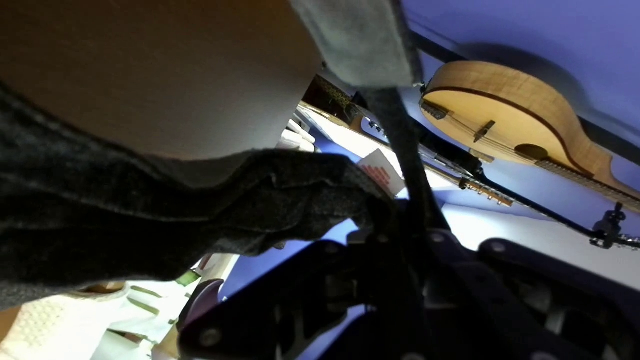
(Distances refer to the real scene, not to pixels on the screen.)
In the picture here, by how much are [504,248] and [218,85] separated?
9.33 inches

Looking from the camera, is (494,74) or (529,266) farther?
(494,74)

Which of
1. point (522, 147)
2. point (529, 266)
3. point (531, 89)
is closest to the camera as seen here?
point (529, 266)

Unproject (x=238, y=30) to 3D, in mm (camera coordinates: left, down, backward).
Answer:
(62, -112, -271)

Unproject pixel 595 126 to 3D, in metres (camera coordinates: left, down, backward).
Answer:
(-0.467, -0.096, -0.630)

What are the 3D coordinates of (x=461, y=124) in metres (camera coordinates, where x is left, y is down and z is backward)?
(-0.257, -0.108, -0.680)

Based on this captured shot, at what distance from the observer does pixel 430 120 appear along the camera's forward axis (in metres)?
0.756

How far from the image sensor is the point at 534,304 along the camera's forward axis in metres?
0.110

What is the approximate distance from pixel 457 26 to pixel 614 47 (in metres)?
0.215

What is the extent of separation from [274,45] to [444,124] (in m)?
0.502

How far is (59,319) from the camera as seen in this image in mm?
1429

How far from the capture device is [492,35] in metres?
0.566

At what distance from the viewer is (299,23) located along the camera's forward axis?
33.8cm

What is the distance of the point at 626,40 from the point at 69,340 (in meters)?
1.932

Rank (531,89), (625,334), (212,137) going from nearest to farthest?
(625,334) < (212,137) < (531,89)

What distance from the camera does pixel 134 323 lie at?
2015 mm

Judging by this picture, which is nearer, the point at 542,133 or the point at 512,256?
the point at 512,256

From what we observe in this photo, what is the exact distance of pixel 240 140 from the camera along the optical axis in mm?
360

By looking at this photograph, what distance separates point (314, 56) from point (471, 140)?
45.7cm

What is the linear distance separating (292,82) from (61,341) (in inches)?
65.41

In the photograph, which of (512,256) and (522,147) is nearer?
(512,256)

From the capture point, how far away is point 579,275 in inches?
4.15

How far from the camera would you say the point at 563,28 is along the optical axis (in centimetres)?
47.7
